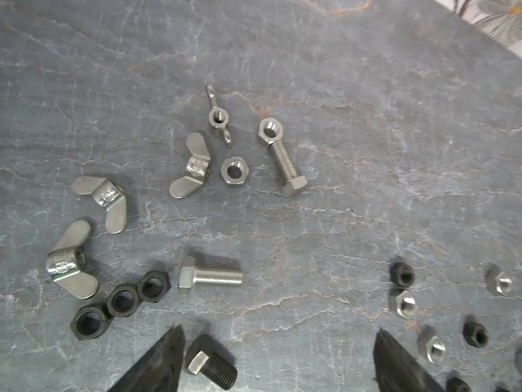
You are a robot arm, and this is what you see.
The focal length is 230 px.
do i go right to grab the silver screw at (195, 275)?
No.

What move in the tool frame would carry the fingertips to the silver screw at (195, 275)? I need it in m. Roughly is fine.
Left by 0.06 m / down by 0.04 m / forward by 0.08 m.

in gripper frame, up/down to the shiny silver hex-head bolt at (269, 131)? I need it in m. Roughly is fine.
Up by 0.05 m.

